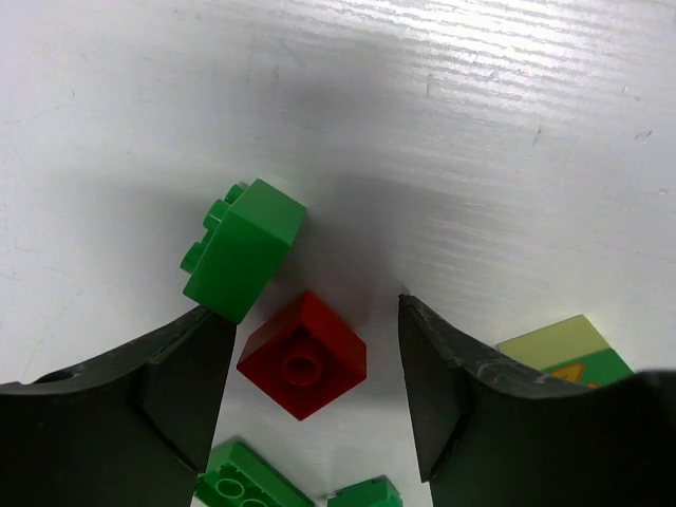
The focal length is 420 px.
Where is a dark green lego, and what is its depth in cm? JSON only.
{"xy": [251, 226], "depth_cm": 10.9}
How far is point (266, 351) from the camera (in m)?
0.137
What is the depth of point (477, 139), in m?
0.124
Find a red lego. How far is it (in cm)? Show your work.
Pixel: (306, 358)
Opposite edges: (269, 395), (344, 321)
Span in the image = √((344 − 269)² + (395 − 321)²) = 105 px
Actual span ≈ 3.7 cm
Depth = focal length × actual span / span in the image = 420 × 3.7 / 105 = 14.8 cm
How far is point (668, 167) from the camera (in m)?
0.123
